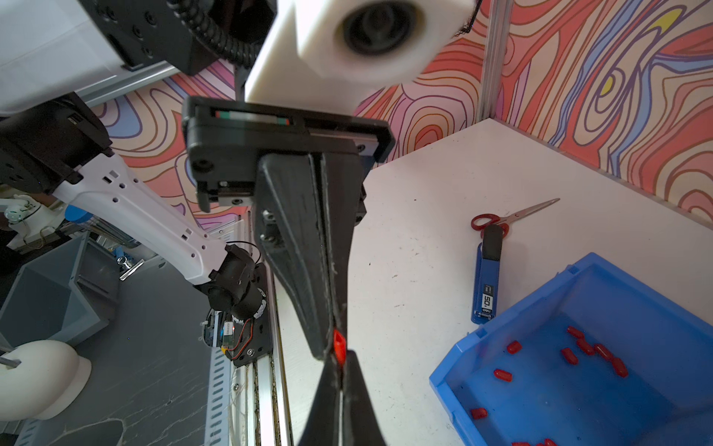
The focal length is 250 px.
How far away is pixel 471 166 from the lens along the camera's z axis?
628 mm

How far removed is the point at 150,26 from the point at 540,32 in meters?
0.749

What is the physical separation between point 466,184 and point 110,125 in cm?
78.5

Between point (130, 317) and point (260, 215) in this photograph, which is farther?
point (130, 317)

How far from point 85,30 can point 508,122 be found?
34.26 inches

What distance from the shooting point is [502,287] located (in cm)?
41.8

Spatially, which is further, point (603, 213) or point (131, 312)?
point (131, 312)

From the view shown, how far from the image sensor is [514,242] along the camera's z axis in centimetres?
46.5

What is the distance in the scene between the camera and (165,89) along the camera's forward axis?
50.7cm

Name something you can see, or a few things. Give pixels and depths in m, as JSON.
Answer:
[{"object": "blue lead box", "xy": [561, 394], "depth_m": 0.314}]

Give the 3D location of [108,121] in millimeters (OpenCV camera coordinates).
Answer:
(-487, -193, 512)

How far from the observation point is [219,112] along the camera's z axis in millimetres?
101

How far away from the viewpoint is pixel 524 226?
0.482 meters

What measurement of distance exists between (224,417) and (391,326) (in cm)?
29.2

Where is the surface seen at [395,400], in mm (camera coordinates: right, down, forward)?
(71, 233, 348)

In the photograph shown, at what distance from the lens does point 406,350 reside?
388 millimetres

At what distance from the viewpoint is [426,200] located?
1.933 ft

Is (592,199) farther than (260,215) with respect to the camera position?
Yes
